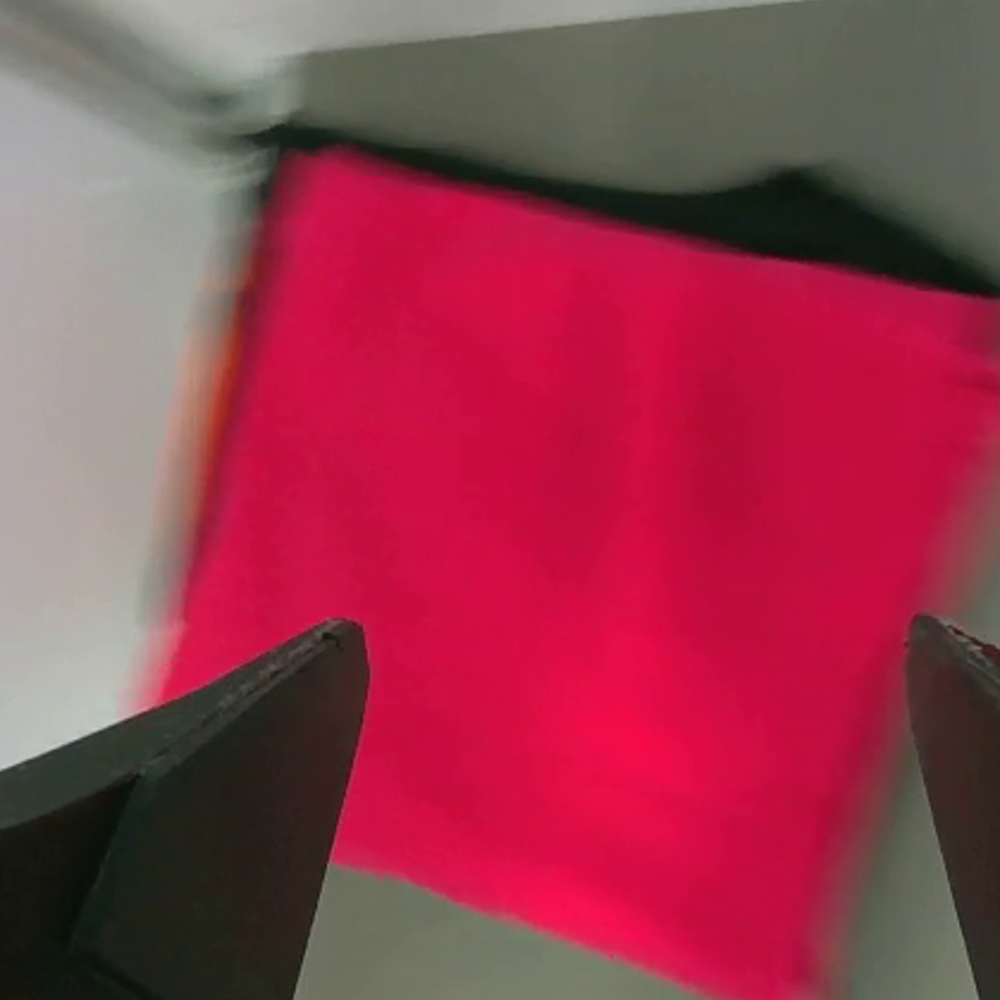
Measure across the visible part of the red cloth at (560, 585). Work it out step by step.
Actual span: about 20.5 cm
Edges: (450, 895), (683, 241)
Apparent span = sqrt((683 - 450)^2 + (895 - 241)^2) = 694 px
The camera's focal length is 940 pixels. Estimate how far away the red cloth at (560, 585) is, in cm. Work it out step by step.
Depth = focal length * actual span / apparent span = 940 * 20.5 / 694 = 27.8 cm
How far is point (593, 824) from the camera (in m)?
0.262
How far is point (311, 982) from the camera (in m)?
0.364
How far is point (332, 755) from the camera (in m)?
0.134
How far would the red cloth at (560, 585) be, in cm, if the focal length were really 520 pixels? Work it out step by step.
Depth = focal length * actual span / apparent span = 520 * 20.5 / 694 = 15.4 cm
